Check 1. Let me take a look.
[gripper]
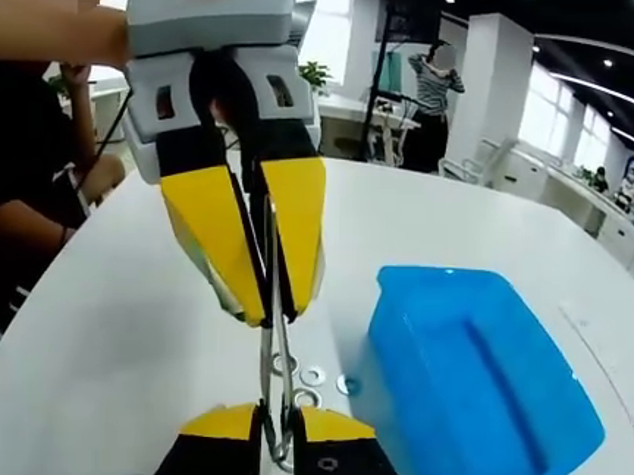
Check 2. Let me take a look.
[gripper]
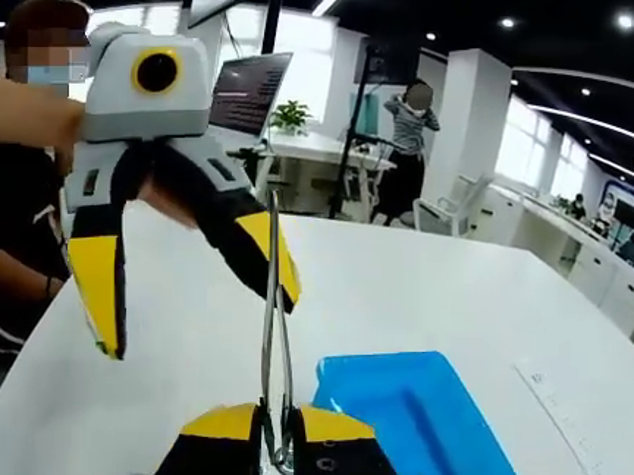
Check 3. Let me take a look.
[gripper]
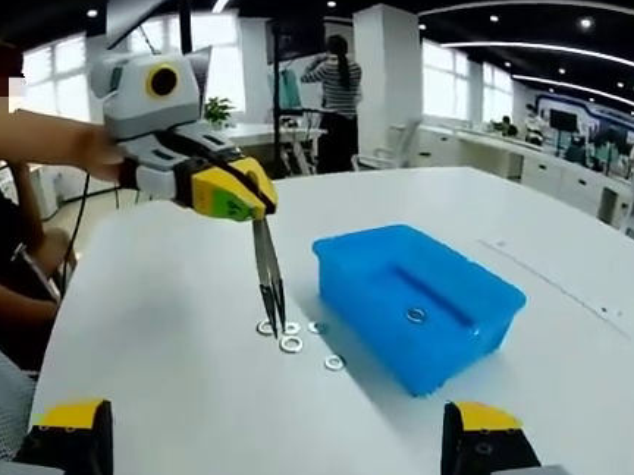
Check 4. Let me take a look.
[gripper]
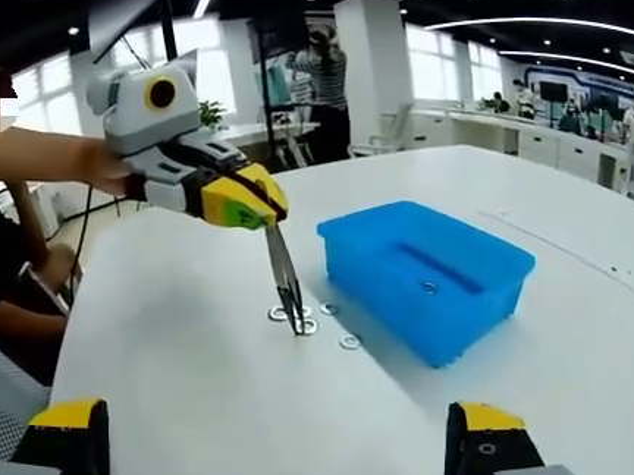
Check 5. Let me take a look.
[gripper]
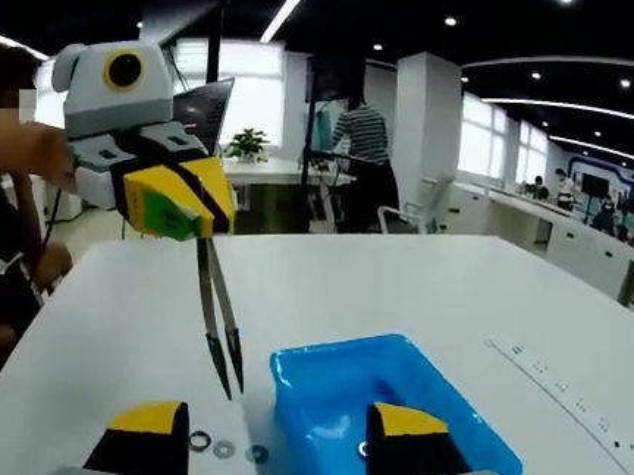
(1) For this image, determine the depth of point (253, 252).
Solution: roughly 56.1 centimetres
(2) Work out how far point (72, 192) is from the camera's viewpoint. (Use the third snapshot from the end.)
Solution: roughly 316.4 centimetres
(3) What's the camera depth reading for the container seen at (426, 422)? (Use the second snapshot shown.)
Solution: roughly 22.8 centimetres
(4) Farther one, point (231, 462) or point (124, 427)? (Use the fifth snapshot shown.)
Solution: point (231, 462)
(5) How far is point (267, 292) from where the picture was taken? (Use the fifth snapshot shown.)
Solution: roughly 42.0 centimetres
